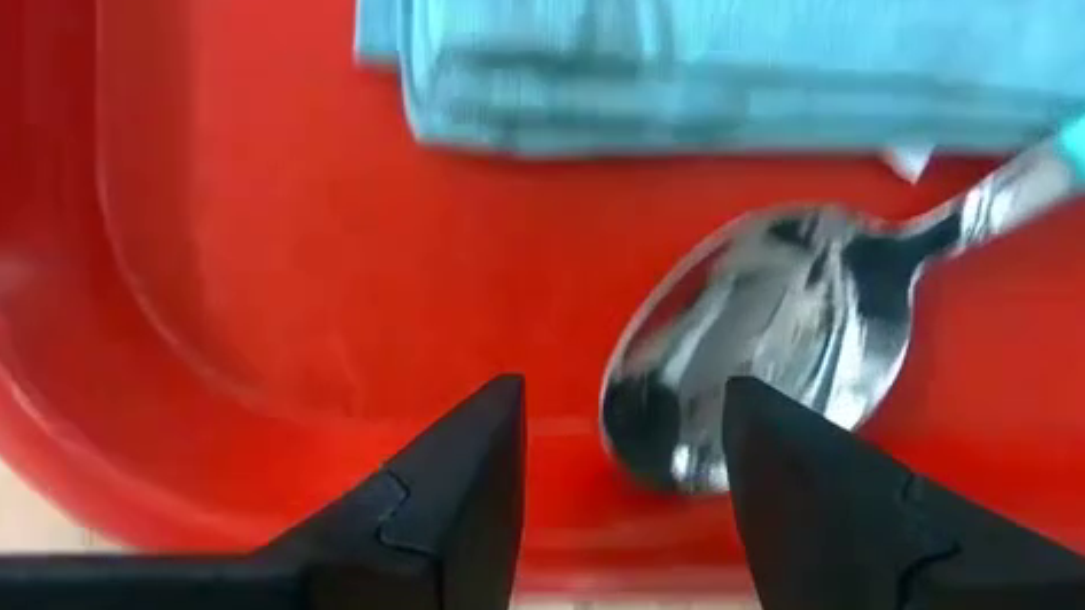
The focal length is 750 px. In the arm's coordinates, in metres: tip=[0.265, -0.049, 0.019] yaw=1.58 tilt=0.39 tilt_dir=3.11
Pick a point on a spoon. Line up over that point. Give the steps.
Spoon: at (778, 306)
Where the gripper would land: (629, 407)
Error right in the picture ≈ 0.024 m
Error up in the picture ≈ 0.016 m
Picture right, in the arm's axes = (cos(yaw), sin(yaw)) = (cos(1.58), sin(1.58)) = (-0.009, 1.000)
Picture up, in the arm's axes = (-sin(yaw), cos(yaw)) = (-1.000, -0.009)
Move = error right × picture right + error up × picture up = 0.024 × (-0.009, 1.000) + 0.016 × (-1.000, -0.009) = (-0.016, 0.024) m
Goal = tip + move = (0.265, -0.049) + (-0.016, 0.024) = (0.249, -0.025) m
Length of the move = √((-0.016)² + 0.024²) = 0.029 m
Lined up before moving (within 0.02 m)? 0.029 ≥ 0.02, so no
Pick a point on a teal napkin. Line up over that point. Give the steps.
Teal napkin: at (615, 8)
Where the gripper would land: (629, 407)
Error right in the picture ≈ -0.001 m
Error up in the picture ≈ 0.064 m
Picture right, in the arm's axes = (cos(yaw), sin(yaw)) = (cos(1.58), sin(1.58)) = (-0.009, 1.000)
Picture up, in the arm's axes = (-sin(yaw), cos(yaw)) = (-1.000, -0.009)
Move = error right × picture right + error up × picture up = -0.001 × (-0.009, 1.000) + 0.064 × (-1.000, -0.009) = (-0.064, -0.002) m
Goal = tip + move = (0.265, -0.049) + (-0.064, -0.002) = (0.201, -0.051) m
Length of the move = √((-0.064)² + (-0.002)²) = 0.064 m
Lined up before moving (within 0.02 m)? 0.064 ≥ 0.02, so no
